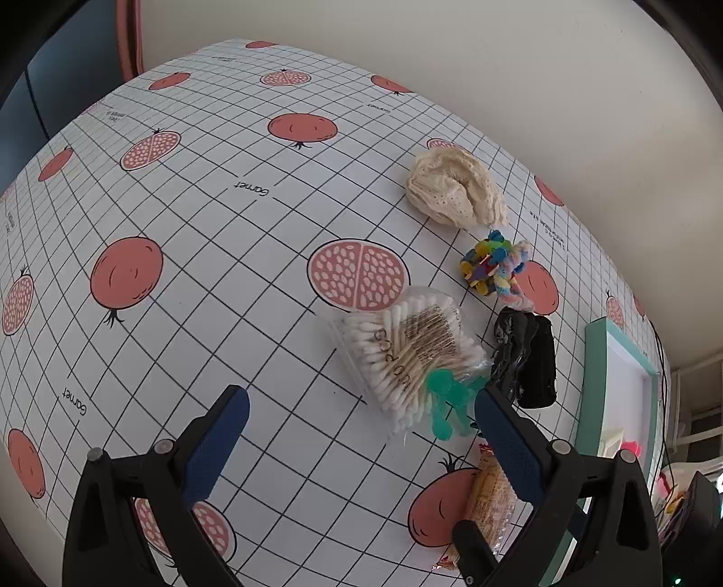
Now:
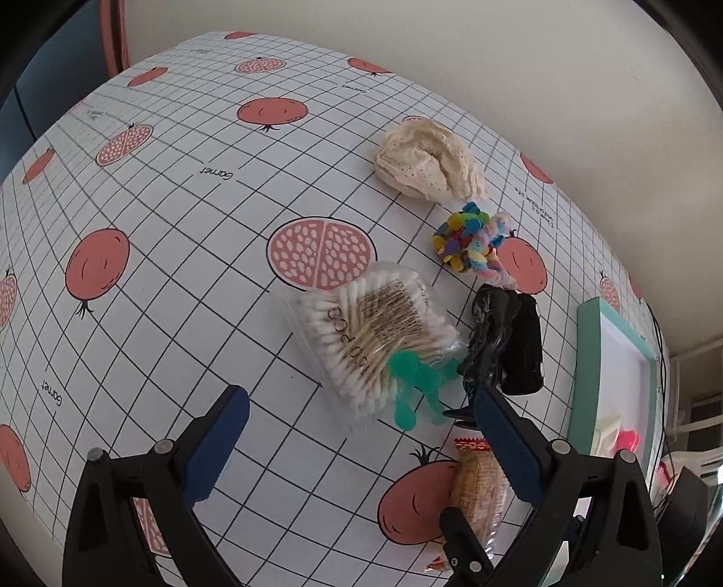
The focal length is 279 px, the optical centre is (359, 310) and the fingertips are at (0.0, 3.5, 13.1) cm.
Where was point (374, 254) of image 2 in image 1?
[407, 277]
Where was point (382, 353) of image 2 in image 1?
[421, 371]
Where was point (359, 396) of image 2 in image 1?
[400, 411]
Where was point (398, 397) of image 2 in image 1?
[433, 411]
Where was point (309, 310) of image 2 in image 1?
[355, 331]
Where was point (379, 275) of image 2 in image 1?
[418, 299]
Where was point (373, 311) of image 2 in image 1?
[414, 333]
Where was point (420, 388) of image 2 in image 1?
[450, 403]
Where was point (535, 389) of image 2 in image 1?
[548, 404]
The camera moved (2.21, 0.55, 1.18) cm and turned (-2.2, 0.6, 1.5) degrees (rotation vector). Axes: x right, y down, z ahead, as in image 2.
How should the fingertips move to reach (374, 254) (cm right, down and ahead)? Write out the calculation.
Same point in image 1: (407, 277)
Lens distortion: small
Without the rotation = (407, 277) rotated by (2.2, -0.6, -1.5) degrees = (403, 265)
Shift in x = 403 - 374 = 29 px
Pixels from centre = 403 - 359 = 44 px
Depth = (focal length * move right - pixels from centre * move ahead) / shift = (279 * 2.21 - 44 * 1.18) / 29 = (616.59 - 51.92) / 29 = 564.67 / 29 = 19.5 cm
Right of the camera = (x - centre x) * depth / focal length = (374 - 359) * 19.5 / 279 = 1.0 cm
Down from the camera = (y - centre y) * depth / focal length = (254 - 310) * 19.5 / 279 = -3.9 cm
Offset = (right, down, depth) - fingertips = (1.0, -3.9, 19.5) - (0.0, 3.5, 13.1) = (1.0, -7.4, 6.4) cm
Between the fingers? no
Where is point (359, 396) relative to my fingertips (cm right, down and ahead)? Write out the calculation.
Same point in image 1: (400, 411)
Lens distortion: small
Without the rotation = (400, 411) rotated by (2.2, -0.6, -1.5) degrees = (399, 398)
Shift in x = 399 - 359 = 40 px
Pixels from centre = 399 - 359 = 40 px
Depth = (focal length * move right - pixels from centre * move ahead) / shift = (279 * 2.21 - 40 * 1.18) / 40 = (616.59 - 47.2) / 40 = 569.39 / 40 = 14.2 cm
Right of the camera = (x - centre x) * depth / focal length = (359 - 359) * 14.2 / 279 = 0.0 cm
Down from the camera = (y - centre y) * depth / focal length = (396 - 310) * 14.2 / 279 = 4.4 cm
Offset = (right, down, depth) - fingertips = (0.0, 4.4, 14.2) - (0.0, 3.5, 13.1) = (0.0, 0.9, 1.1) cm
Between the fingers? maybe
